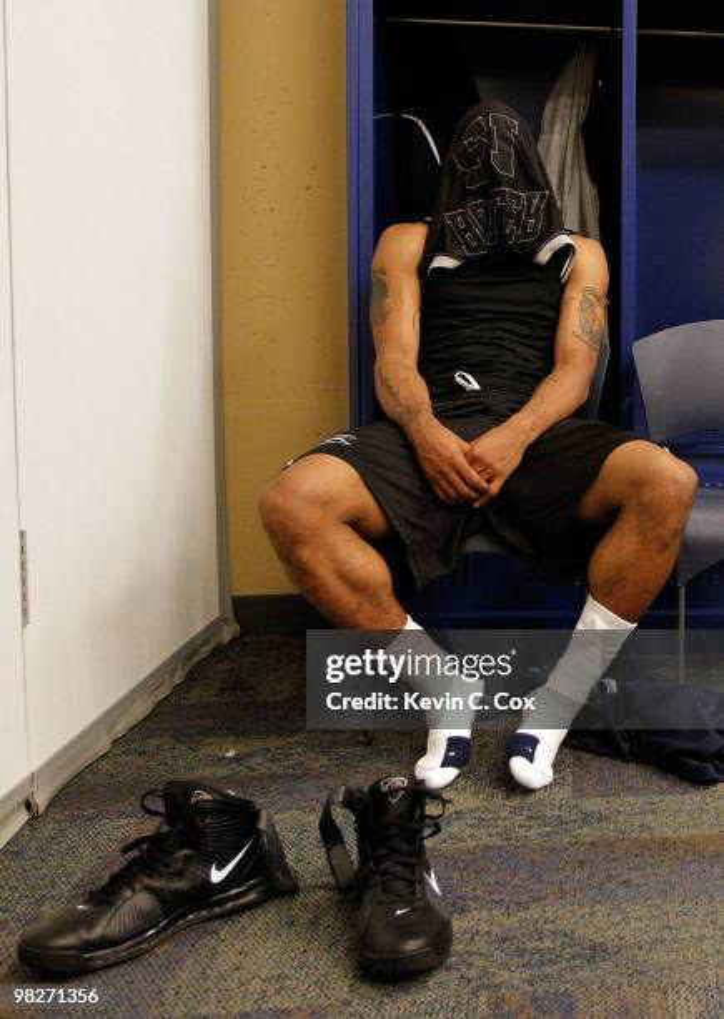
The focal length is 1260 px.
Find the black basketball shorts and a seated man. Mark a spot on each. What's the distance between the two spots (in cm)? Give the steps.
Black basketball shorts: at (506, 515), depth ≈ 212.4 cm
Seated man: at (486, 432), depth ≈ 215.1 cm
Gap across the image ≈ 14.5 cm
Depth gap = 215.1 - 212.4 = 2.7 cm
Total distance = sqrt(gap across the image^2 + depth gap^2) = sqrt(14.5^2 + 2.7^2) = 14.7 cm
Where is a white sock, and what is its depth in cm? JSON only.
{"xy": [565, 693], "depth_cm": 204.9}
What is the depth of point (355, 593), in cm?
205.6
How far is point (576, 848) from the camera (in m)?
1.760
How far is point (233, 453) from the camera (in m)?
2.916
